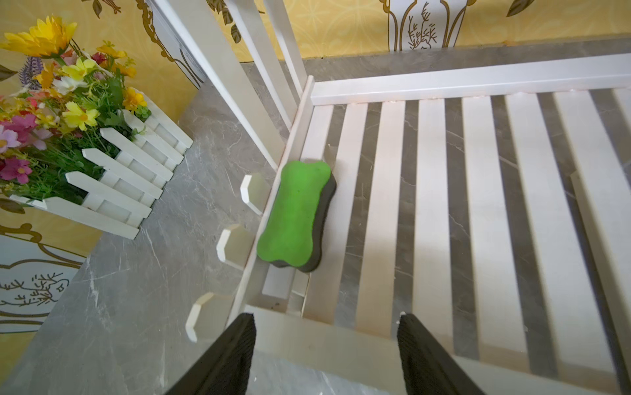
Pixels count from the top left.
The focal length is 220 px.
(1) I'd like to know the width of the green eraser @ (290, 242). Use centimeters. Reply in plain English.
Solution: Probably around 3.6 cm.
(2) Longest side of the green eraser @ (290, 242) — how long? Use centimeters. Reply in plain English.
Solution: Around 6.9 cm long.
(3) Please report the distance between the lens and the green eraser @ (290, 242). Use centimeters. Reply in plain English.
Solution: 13.6 cm or so.
